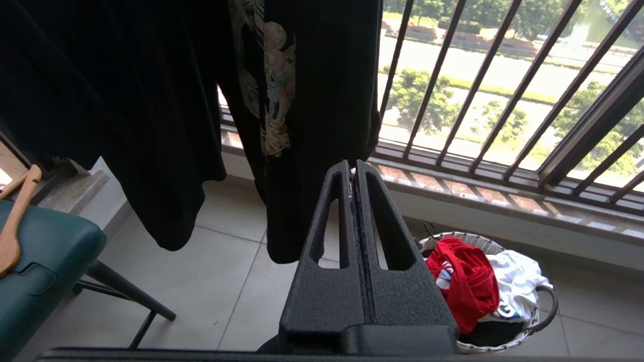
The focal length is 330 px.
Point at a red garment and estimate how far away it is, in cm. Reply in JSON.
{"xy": [470, 295], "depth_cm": 81.8}
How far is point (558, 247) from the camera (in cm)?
135.8
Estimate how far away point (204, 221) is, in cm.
139.2
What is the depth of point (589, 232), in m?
1.23
